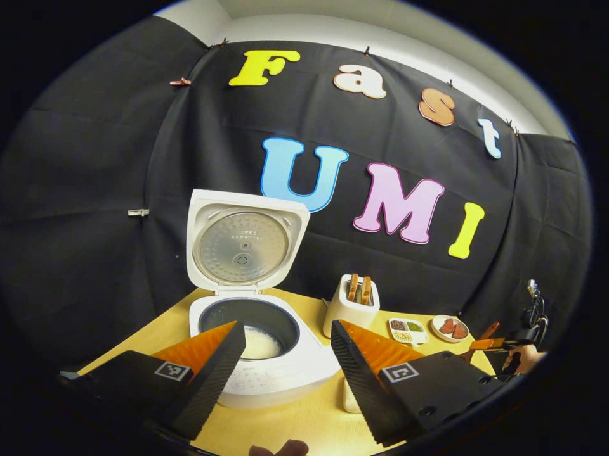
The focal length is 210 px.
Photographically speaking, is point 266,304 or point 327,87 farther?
point 327,87

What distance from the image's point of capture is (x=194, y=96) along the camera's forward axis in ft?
2.121

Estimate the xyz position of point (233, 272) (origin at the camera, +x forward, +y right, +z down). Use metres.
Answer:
(0.415, -0.155, 0.110)

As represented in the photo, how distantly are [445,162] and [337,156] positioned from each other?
1.652 ft

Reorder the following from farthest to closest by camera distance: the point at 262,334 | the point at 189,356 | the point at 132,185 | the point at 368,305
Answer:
the point at 132,185 > the point at 368,305 > the point at 262,334 > the point at 189,356

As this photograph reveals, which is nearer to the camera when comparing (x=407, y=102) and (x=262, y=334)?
(x=262, y=334)

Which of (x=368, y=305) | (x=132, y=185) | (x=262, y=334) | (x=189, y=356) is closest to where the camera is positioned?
(x=189, y=356)

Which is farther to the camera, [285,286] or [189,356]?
[285,286]

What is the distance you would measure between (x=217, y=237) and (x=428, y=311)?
107.6cm

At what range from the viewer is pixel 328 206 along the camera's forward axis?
0.761m

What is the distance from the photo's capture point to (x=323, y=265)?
2.641 feet

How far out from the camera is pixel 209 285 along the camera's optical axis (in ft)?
1.297

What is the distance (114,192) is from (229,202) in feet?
2.183

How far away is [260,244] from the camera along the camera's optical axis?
1.345 feet

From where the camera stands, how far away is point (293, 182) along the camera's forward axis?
2.443 feet

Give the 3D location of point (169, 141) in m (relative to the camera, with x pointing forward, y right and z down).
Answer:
(0.685, -0.591, -0.450)

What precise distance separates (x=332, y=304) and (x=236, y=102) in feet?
3.093

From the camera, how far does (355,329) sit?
0.405ft

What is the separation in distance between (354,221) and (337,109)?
518 millimetres

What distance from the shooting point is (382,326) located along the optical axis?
2.049 ft

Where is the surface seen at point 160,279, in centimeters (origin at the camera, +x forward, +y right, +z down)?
(78.0, -69.5, 28.7)

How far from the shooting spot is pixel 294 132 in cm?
70.3

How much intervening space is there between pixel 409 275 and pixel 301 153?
0.742 meters
